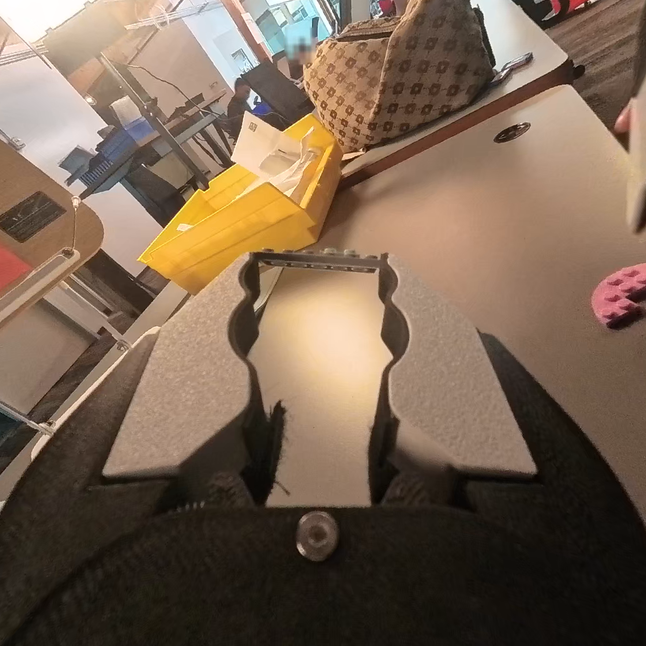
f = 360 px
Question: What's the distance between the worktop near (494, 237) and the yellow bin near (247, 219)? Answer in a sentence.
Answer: The distance separating the worktop near (494, 237) and the yellow bin near (247, 219) is roughly 289 mm.

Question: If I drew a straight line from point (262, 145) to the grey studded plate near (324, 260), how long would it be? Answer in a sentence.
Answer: Taking depth into account, point (262, 145) and the grey studded plate near (324, 260) are 478 mm apart.

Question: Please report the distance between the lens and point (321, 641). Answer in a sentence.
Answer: From where the picture was taken, point (321, 641) is about 45 mm away.

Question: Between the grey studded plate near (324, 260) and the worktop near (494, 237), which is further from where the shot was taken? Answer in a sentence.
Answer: Between the worktop near (494, 237) and the grey studded plate near (324, 260), the greater distance from the camera belongs to the worktop.

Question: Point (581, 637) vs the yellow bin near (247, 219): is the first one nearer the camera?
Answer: yep

